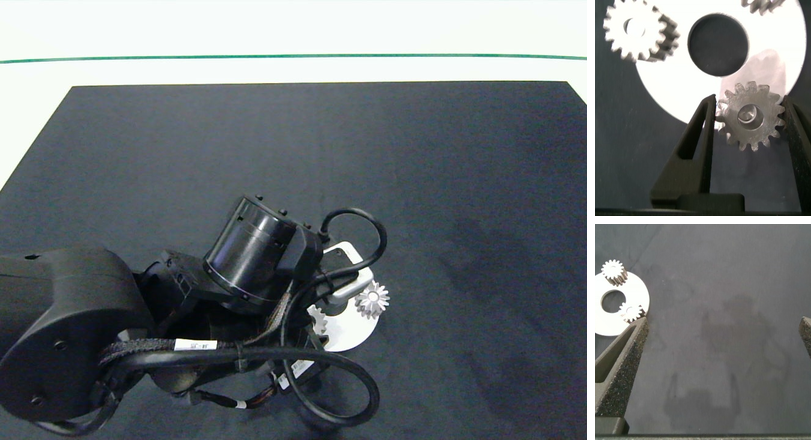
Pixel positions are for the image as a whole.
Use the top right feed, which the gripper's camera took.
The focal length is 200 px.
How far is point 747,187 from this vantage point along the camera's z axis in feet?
0.59

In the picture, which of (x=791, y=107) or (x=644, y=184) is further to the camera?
(x=644, y=184)

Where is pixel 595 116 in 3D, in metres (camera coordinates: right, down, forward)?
(-0.094, 0.007, 0.189)

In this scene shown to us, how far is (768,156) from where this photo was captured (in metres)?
0.17

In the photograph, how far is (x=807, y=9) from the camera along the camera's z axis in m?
0.15

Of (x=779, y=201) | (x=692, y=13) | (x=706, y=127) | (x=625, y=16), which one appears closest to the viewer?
(x=706, y=127)

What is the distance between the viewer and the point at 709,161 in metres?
0.09

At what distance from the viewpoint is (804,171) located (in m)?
0.08

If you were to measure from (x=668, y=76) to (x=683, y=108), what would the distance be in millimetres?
30

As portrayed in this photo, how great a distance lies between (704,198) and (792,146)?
0.06 m

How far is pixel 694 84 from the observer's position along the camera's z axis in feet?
0.55

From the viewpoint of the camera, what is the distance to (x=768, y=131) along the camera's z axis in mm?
108

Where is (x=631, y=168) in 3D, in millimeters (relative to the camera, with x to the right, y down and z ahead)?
(-66, 57, 193)

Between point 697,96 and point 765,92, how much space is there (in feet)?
0.24

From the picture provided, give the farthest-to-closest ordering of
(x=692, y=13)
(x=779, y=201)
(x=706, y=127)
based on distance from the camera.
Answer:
(x=779, y=201), (x=692, y=13), (x=706, y=127)

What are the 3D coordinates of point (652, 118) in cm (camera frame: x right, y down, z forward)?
(-4.3, 0.9, 18.1)

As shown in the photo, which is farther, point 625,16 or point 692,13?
point 692,13

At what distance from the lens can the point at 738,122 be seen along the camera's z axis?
0.11m

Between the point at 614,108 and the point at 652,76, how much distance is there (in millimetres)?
47

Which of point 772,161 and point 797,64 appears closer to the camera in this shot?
point 797,64

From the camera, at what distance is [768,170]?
0.17m

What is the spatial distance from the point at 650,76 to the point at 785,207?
0.574 ft
